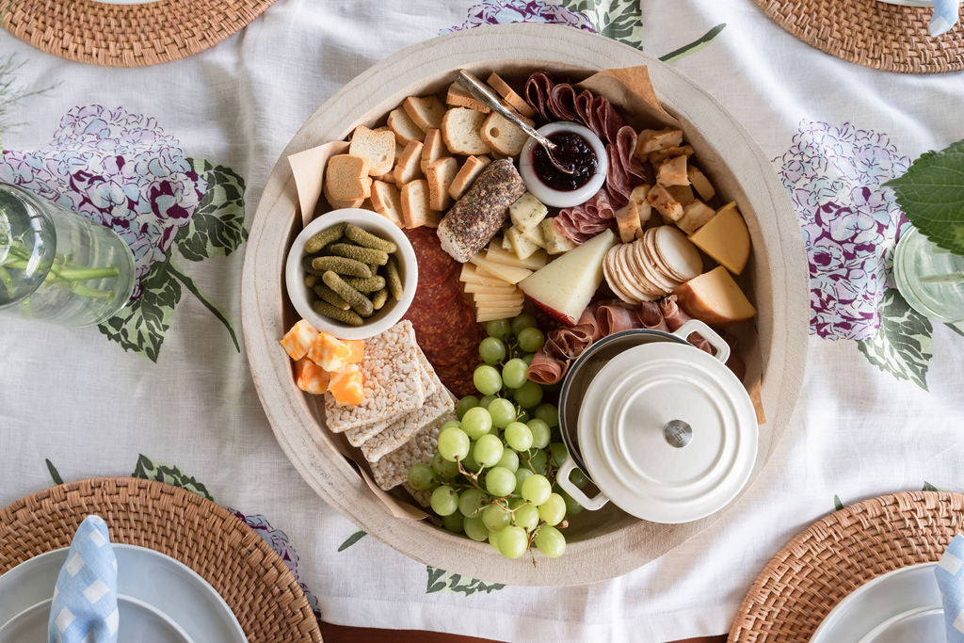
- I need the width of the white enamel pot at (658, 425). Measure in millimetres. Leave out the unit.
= 151
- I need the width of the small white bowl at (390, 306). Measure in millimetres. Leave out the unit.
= 105
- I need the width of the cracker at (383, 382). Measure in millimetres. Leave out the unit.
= 59
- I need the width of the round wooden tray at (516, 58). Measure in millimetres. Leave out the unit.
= 451
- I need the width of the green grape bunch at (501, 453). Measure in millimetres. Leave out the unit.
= 123
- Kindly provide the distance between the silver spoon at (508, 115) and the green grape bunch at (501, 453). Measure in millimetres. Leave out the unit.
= 274
